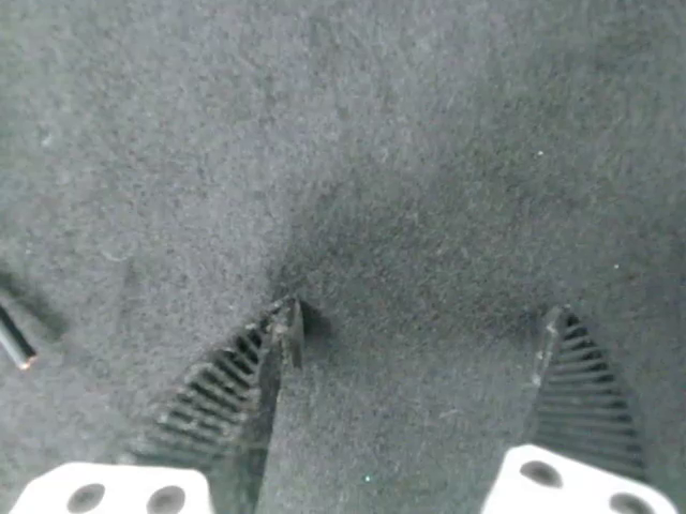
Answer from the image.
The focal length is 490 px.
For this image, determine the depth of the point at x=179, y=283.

111 millimeters from the camera.

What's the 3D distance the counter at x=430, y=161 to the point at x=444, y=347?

It's about 44 millimeters.

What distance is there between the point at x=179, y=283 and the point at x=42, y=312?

Looks like 33 millimeters.

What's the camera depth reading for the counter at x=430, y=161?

105 millimeters from the camera.

